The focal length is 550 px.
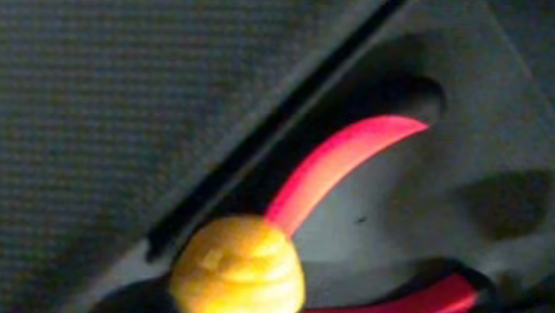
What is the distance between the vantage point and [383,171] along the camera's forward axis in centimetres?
14.3

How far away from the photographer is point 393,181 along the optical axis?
0.144 meters

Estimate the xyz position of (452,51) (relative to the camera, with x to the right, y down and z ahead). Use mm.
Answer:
(43, -25, 137)

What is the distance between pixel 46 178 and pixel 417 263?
12.7 cm

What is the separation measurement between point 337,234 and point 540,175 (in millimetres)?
61

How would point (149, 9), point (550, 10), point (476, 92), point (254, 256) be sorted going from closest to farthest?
point (149, 9)
point (254, 256)
point (550, 10)
point (476, 92)

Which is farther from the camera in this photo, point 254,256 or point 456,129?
point 456,129

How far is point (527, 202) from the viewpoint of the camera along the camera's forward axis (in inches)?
6.15

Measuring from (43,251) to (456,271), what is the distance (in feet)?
0.447

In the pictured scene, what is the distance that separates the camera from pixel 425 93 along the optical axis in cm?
13.0

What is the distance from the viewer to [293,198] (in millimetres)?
126

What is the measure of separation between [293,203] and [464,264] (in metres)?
0.063

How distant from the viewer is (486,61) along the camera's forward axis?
140 millimetres

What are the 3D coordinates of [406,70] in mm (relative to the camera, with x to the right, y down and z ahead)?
(31, -21, 136)

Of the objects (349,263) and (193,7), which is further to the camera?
(349,263)

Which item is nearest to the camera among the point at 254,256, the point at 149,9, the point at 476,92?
the point at 149,9

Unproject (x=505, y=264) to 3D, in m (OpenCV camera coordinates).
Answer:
(0.068, 0.032, 0.162)

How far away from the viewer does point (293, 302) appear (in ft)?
0.298

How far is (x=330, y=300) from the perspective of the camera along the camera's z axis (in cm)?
15.1

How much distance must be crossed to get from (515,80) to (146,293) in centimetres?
10.9

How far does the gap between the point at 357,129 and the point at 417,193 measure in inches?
1.30

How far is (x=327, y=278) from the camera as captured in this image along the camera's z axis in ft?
0.488

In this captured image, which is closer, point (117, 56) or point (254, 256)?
point (117, 56)
